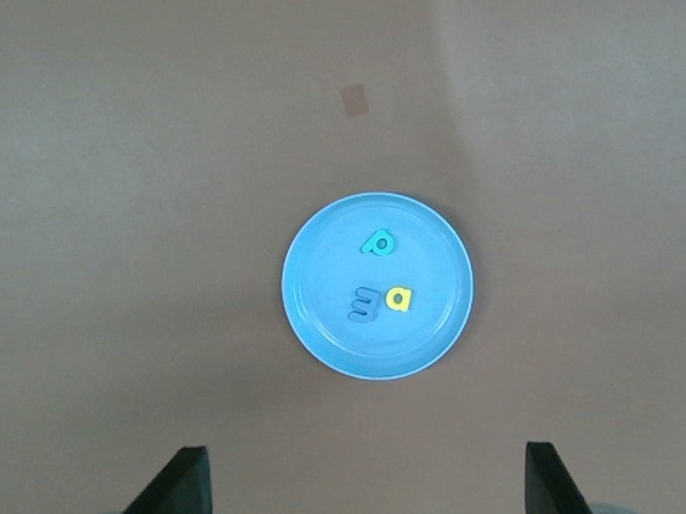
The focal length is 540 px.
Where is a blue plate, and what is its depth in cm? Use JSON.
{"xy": [376, 268], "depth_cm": 56.7}
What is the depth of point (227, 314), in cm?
58.0
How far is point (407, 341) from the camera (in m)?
0.575
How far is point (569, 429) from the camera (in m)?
0.599
